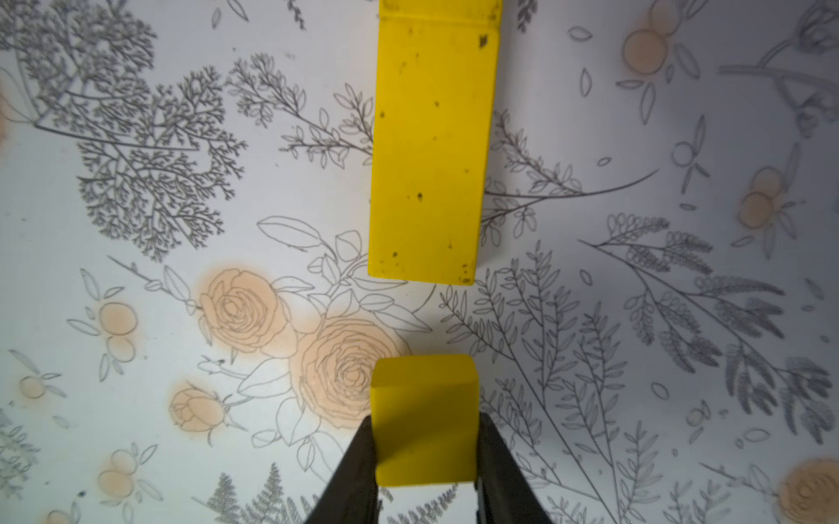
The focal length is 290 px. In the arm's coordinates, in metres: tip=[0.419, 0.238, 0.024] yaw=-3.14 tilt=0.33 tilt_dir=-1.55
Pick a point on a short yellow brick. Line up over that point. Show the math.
Short yellow brick: pixel (424, 435)
Where the gripper would land: (425, 431)
Gap right in the picture ≈ -0.001 m
Gap up in the picture ≈ 0.007 m
Picture right, in the arm's axes = (cos(yaw), sin(yaw)) = (cos(-3.14), sin(-3.14)) = (-1.000, -0.002)
Picture up, in the arm's axes = (-sin(yaw), cos(yaw)) = (0.002, -1.000)
Move = gap right × picture right + gap up × picture up = -0.001 × (-1.000, -0.002) + 0.007 × (0.002, -1.000) = (0.001, -0.007) m
Goal = tip + move = (0.419, 0.238) + (0.001, -0.007) = (0.420, 0.231) m
Length of the move = √(0.001² + (-0.007)²) = 0.007 m
Lined up already (within 0.02 m)? 0.007 < 0.02, so yes
